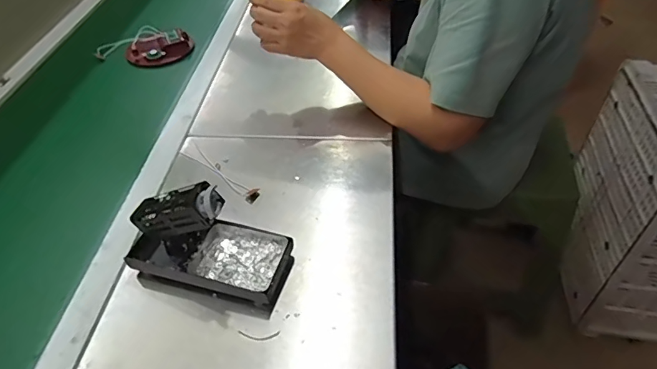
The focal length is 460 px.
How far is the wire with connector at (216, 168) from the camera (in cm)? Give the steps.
Endpoints: (181, 153), (252, 204)
Physical span ~ 11.7 cm
Apparent span = sqrt((252 - 181)**2 + (204 - 153)**2) = 87 px
Distance = focal length * physical span / apparent span = 460 * 11.7 / 87 = 61.9 cm
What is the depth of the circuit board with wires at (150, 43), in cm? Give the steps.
Endpoints: (98, 46), (188, 55)
Physical span ~ 17.0 cm
Apparent span = sqrt((188 - 98)**2 + (55 - 46)**2) = 90 px
Distance = focal length * physical span / apparent span = 460 * 17.0 / 90 = 86.9 cm
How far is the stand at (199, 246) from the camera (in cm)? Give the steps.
Endpoints: (130, 215), (291, 268)
Physical span ~ 17.4 cm
Apparent span = sqrt((291 - 130)**2 + (268 - 215)**2) = 169 px
Distance = focal length * physical span / apparent span = 460 * 17.4 / 169 = 47.4 cm
